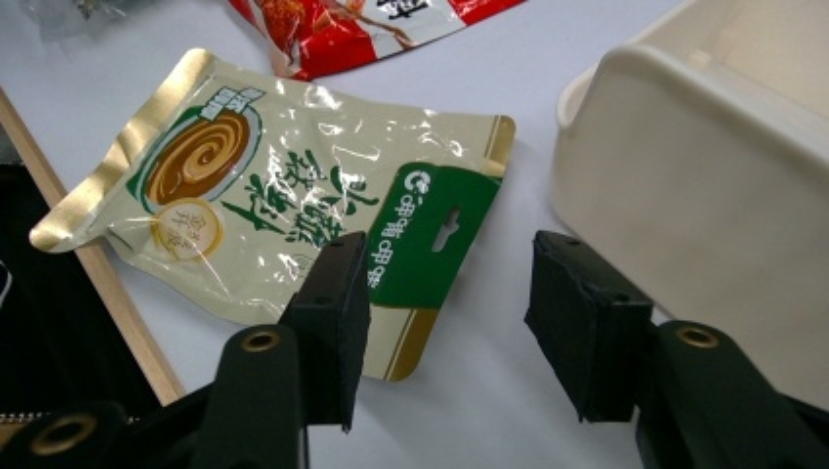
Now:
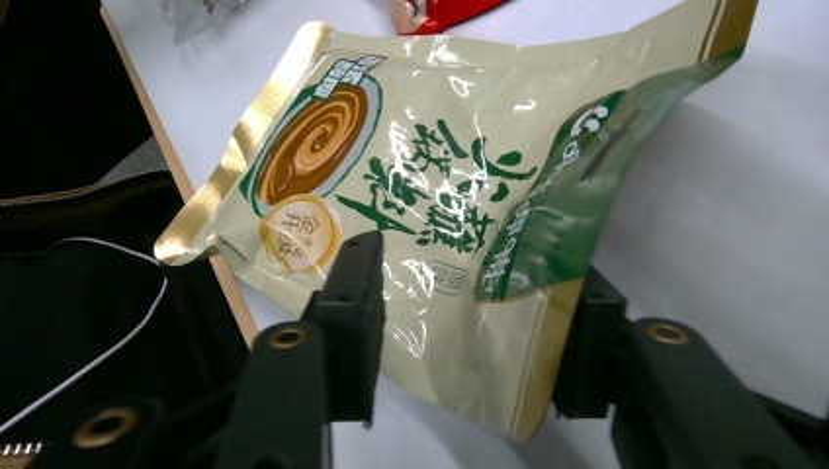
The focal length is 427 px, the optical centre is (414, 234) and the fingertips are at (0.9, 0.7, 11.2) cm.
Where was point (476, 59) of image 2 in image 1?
[336, 107]
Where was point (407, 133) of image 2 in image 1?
[281, 158]
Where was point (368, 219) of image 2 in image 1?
[247, 221]
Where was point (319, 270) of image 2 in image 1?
[205, 259]
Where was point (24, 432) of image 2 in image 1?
out of view
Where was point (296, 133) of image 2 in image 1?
[183, 146]
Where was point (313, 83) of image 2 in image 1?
[199, 104]
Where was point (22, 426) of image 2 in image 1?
out of view
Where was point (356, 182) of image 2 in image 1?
[238, 192]
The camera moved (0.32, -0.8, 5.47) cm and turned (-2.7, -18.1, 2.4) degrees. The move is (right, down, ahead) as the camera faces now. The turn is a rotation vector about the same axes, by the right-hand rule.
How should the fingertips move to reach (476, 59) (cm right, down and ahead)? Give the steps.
Same point in image 1: (336, 107)
Lens distortion: small
With the camera's turn undone = (336, 107) rotated by (2.7, 18.1, -2.4) degrees = (466, 86)
Shift in y = 86 - 59 = 27 px
Pixels from centre = 86 - 234 = -148 px
Depth = (focal length × move down - pixels from centre × move ahead) / shift = (427 × (-0.8) - (-148) × 5.47) / 27 = (-341.6 - (-809.56)) / 27 = 467.96 / 27 = 17.3 cm
Right of the camera = (x - centre x) × depth / focal length = (476 - 414) × 17.3 / 427 = 2.5 cm
Down from the camera = (y - centre y) × depth / focal length = (59 - 234) × 17.3 / 427 = -7.1 cm
Offset = (right, down, depth) - fingertips = (2.5, -7.1, 17.3) - (0.9, 0.7, 11.2) = (1.6, -7.8, 6.1) cm
Between the fingers? no
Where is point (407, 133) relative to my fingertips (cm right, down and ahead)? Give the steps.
Same point in image 1: (281, 158)
Lens distortion: small, but the shift is too small to rely on once the turn is undone
Estimated depth ≈ 15.2 cm
Right of the camera = (x - centre x) × depth / focal length = (407 - 414) × 15.2 / 427 = -0.2 cm
Down from the camera = (y - centre y) × depth / focal length = (133 - 234) × 15.2 / 427 = -3.6 cm
Offset = (right, down, depth) - fingertips = (-0.2, -3.6, 15.2) - (0.9, 0.7, 11.2) = (-1.1, -4.3, 4.0) cm
Between the fingers? no
